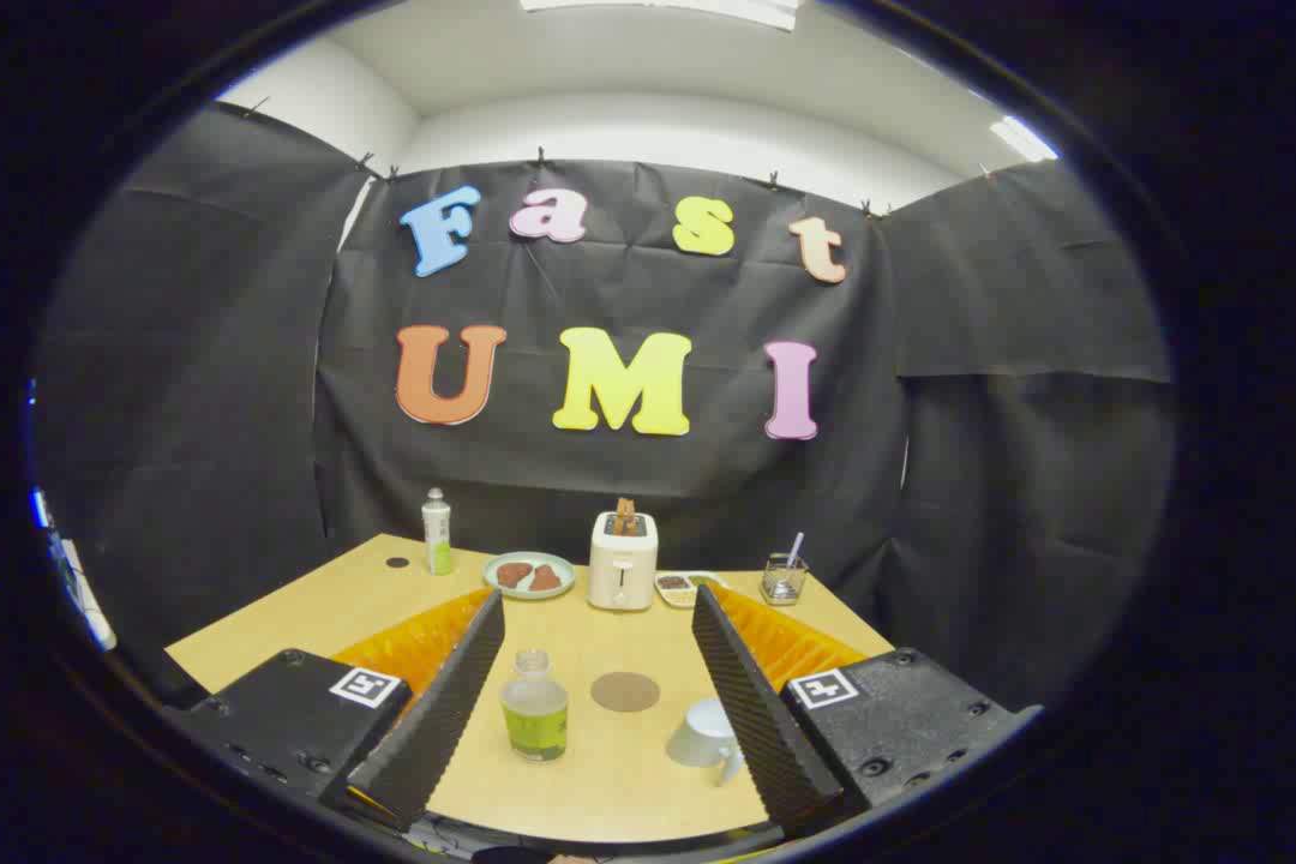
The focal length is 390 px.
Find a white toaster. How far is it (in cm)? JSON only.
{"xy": [624, 556], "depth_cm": 65.3}
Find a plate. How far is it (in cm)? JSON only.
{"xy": [533, 559], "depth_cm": 85.1}
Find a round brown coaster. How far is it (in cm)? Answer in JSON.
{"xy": [624, 691], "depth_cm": 41.4}
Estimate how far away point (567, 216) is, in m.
0.971
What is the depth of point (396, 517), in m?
0.982
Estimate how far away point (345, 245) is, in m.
0.933
